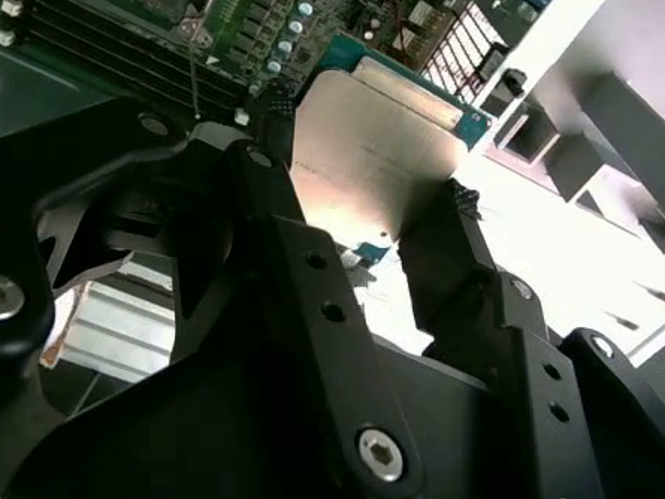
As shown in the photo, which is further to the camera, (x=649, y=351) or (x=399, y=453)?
(x=649, y=351)

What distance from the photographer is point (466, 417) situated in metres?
0.085

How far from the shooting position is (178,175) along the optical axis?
0.102 metres

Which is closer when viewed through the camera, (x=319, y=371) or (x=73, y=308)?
(x=319, y=371)

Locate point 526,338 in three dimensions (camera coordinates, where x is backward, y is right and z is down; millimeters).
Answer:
(-100, 32, 15)

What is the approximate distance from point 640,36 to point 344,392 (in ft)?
1.291

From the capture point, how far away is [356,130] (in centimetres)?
13.9

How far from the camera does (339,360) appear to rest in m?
0.072

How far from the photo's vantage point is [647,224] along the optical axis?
462 mm

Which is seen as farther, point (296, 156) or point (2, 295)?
point (296, 156)

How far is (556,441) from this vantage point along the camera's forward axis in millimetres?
81

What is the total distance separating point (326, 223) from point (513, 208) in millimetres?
341

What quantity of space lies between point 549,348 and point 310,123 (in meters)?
0.072

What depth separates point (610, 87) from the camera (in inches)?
15.21

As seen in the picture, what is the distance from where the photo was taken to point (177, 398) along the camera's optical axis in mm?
67

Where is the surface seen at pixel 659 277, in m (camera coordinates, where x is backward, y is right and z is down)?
(-0.512, 0.279, 0.023)

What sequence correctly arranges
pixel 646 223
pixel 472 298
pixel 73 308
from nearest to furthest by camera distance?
pixel 472 298 → pixel 646 223 → pixel 73 308

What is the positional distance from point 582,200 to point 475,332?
36.2cm

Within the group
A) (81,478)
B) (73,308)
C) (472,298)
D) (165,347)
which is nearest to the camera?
(81,478)

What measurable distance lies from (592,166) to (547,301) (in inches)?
6.52

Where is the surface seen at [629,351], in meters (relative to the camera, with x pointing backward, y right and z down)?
(-0.568, 0.279, 0.095)

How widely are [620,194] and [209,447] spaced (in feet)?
1.491

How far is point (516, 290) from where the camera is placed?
11.9 cm
